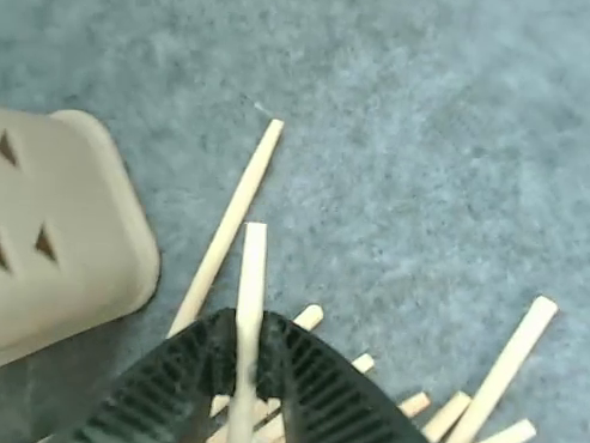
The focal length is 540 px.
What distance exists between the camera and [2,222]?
0.12 metres

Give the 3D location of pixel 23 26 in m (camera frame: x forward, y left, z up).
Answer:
(0.186, 0.094, 0.068)

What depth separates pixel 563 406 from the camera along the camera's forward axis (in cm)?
14.8

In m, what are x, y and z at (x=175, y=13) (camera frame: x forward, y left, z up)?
(0.171, 0.038, 0.066)

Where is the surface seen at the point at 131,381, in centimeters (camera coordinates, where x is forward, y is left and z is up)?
(9.9, 3.0, -2.9)

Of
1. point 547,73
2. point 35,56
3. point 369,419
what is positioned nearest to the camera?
point 369,419

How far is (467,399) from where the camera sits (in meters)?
0.15

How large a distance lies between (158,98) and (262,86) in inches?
1.41

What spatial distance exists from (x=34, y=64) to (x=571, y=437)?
0.20m

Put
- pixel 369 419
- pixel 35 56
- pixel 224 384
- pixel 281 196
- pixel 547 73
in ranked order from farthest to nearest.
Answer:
1. pixel 35 56
2. pixel 281 196
3. pixel 547 73
4. pixel 224 384
5. pixel 369 419

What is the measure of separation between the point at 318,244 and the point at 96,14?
106 millimetres

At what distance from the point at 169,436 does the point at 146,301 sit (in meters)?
0.10

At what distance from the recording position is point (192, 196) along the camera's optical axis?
17.3 centimetres

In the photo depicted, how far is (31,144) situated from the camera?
14.6cm

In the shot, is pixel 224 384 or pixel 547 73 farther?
pixel 547 73

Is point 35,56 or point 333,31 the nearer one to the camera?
point 333,31

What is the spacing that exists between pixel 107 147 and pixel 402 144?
0.09m

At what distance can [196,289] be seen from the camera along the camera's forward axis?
0.17 meters

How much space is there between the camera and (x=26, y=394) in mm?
196

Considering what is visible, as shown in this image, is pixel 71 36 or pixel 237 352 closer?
pixel 237 352

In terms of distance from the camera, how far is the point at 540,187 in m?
0.15

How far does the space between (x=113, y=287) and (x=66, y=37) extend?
0.09 meters

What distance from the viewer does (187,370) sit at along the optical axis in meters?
0.11
